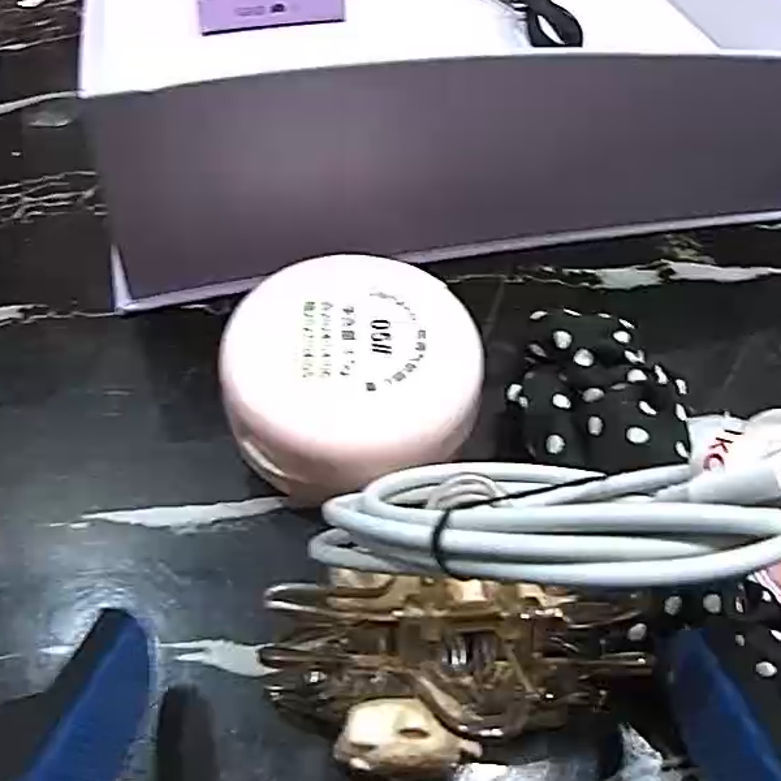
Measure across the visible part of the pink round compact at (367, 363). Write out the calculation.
Real size ≈ 4.9 cm
Endpoints: (226, 412), (476, 326)
Apparent size = sqrt((476 - 226)^2 + (412 - 326)^2) = 264 px
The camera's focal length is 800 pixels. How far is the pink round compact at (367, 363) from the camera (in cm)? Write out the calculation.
Depth = focal length * real size / apparent size = 800 * 4.9 / 264 = 14.8 cm
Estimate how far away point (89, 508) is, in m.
0.145
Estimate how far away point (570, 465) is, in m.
0.135
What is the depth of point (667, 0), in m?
0.286
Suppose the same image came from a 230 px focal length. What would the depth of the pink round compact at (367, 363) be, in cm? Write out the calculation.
Depth = focal length * real size / apparent size = 230 * 4.9 / 264 = 4.3 cm
